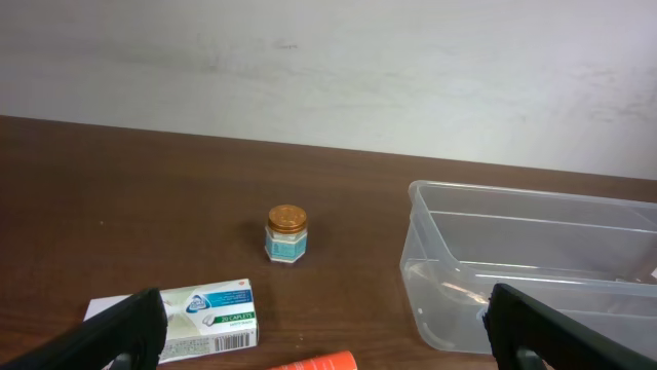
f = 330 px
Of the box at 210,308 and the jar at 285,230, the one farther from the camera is the jar.
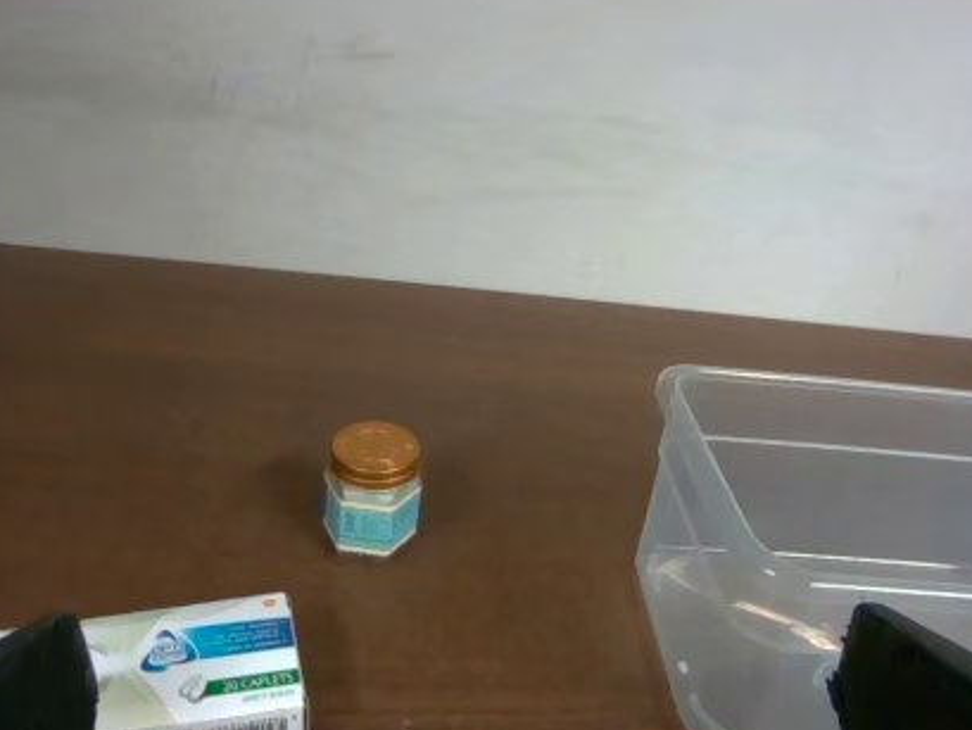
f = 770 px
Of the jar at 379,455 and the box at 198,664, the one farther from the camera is the jar.
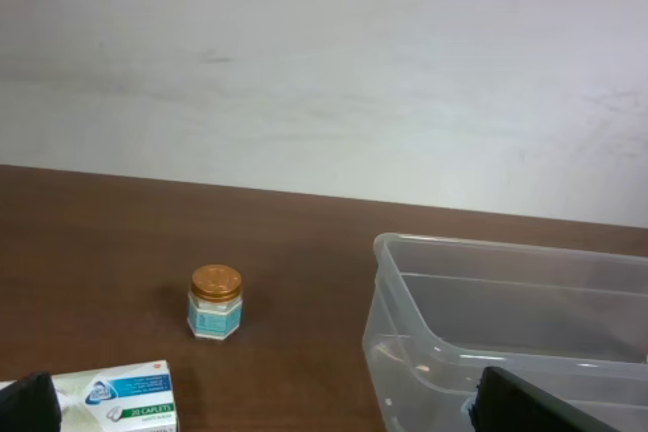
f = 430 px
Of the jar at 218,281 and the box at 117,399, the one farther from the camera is the jar.
